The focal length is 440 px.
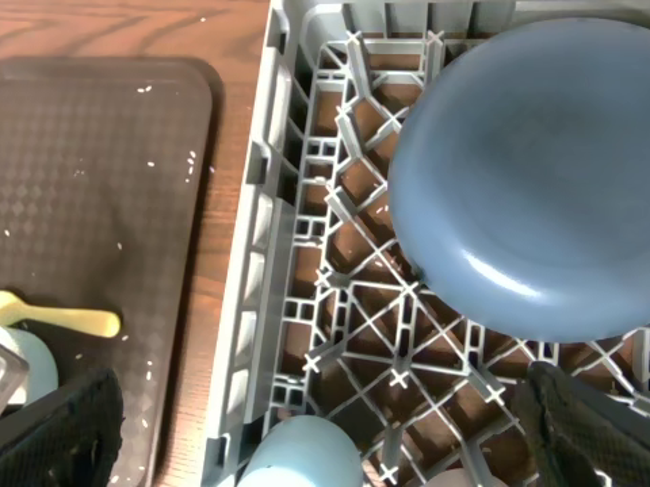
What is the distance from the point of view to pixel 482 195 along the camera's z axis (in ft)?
0.80

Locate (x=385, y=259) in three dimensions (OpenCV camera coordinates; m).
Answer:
(0.046, 0.012, 0.339)

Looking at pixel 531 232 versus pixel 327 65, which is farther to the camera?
pixel 327 65

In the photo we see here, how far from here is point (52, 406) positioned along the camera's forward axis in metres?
0.07

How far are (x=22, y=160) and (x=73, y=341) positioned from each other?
7.75 inches

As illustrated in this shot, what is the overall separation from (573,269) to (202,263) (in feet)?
0.94

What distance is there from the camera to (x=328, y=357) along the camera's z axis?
1.107 feet

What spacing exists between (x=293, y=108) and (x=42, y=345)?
31.3 centimetres

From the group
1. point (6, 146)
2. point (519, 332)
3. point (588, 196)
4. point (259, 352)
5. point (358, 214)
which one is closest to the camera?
point (588, 196)

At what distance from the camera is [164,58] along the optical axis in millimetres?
417

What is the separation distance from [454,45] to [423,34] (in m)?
0.03

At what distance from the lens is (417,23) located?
348 mm

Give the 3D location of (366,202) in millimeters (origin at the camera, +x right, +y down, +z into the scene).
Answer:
(33, -33, 352)

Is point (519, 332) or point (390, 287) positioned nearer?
point (519, 332)

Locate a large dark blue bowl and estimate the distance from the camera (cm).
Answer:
[561, 163], 23.5 cm

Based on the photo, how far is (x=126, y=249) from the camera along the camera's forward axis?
1.315 feet

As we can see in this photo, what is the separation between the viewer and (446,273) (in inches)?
10.07

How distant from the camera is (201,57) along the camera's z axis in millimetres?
416
